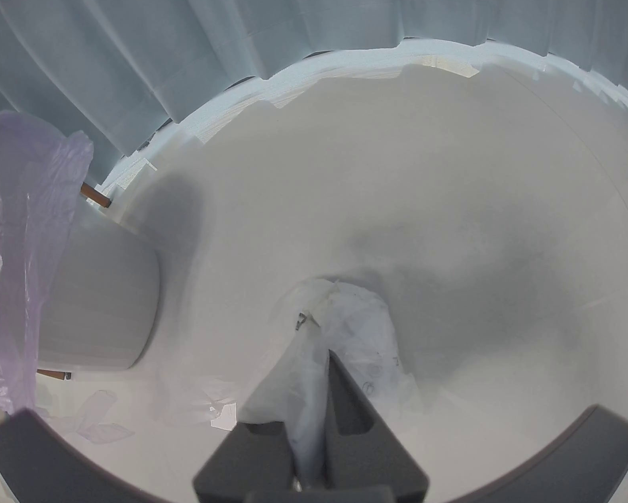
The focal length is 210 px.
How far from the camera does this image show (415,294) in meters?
0.123

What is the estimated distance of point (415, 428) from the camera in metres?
0.090

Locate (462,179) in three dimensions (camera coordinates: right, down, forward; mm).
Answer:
(127, -61, 147)

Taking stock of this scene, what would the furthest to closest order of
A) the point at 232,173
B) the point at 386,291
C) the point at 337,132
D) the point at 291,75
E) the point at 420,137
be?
1. the point at 291,75
2. the point at 232,173
3. the point at 337,132
4. the point at 420,137
5. the point at 386,291

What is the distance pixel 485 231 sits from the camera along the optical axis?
0.123 meters

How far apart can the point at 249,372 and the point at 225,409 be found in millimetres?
40

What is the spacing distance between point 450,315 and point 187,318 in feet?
0.730

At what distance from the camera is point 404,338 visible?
114 millimetres

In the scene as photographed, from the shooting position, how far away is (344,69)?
0.963 feet

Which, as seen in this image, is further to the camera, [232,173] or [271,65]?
[271,65]

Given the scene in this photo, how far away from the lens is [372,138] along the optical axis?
0.196 metres

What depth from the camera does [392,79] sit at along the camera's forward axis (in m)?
0.240

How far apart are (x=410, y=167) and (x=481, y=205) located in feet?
0.227

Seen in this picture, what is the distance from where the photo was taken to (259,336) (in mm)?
147

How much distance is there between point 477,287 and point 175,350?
0.260 metres

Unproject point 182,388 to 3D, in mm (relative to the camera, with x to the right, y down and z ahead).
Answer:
(-121, 127, 148)

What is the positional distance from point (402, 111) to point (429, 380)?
0.265 m

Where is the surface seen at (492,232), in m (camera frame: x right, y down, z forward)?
(0.132, -0.014, 0.121)

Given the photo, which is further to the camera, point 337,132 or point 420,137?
point 337,132

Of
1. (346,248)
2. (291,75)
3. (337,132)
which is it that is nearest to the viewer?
(346,248)

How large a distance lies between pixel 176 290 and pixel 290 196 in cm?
15.9

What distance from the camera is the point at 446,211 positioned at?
0.140 meters

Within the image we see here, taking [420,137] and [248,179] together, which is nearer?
[420,137]
